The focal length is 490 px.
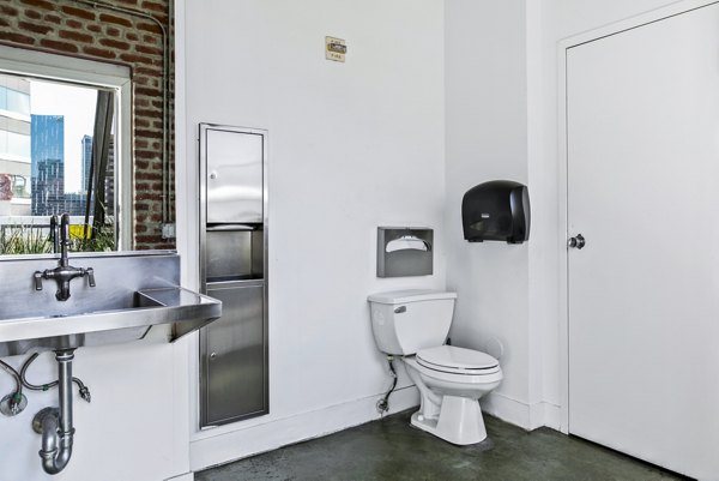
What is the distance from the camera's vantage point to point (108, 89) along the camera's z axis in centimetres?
203

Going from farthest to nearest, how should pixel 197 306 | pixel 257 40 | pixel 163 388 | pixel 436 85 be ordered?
1. pixel 436 85
2. pixel 257 40
3. pixel 163 388
4. pixel 197 306

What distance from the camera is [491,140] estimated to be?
3.05 metres

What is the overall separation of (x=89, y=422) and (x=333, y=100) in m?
1.99

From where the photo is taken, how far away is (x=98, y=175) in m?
2.00

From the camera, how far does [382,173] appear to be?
3057 millimetres

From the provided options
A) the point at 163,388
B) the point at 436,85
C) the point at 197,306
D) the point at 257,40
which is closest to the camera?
the point at 197,306

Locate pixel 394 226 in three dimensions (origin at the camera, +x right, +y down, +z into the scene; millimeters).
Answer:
(222, -90, 3092)

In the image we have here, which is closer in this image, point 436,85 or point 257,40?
point 257,40

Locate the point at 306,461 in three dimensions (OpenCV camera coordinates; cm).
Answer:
(-27, 110, 247)

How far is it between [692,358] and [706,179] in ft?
2.72

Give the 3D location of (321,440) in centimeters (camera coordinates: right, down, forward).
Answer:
(-21, 110, 271)

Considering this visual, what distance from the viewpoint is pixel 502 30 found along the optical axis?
117 inches

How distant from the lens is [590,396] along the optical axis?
8.86ft

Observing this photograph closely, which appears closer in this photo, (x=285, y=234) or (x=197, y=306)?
(x=197, y=306)

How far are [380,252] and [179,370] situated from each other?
1.34m

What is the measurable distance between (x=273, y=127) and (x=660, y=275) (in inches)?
81.9

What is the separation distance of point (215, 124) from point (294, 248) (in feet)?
2.49

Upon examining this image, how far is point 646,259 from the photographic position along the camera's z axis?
2.47 metres

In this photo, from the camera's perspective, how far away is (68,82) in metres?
1.94

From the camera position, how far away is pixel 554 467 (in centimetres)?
242

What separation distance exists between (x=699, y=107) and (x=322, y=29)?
1928 mm
